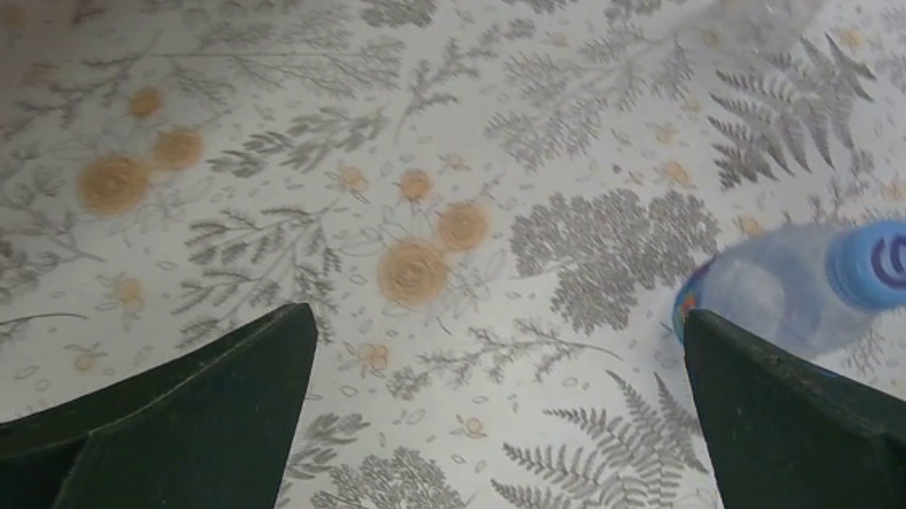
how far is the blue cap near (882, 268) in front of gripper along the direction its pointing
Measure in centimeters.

Still 5.2 centimeters.

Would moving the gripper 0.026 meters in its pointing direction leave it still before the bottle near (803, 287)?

yes

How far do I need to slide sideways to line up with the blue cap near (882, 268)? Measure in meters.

0.132 meters to the right, roughly.

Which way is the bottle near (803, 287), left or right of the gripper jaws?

Right, no doubt.

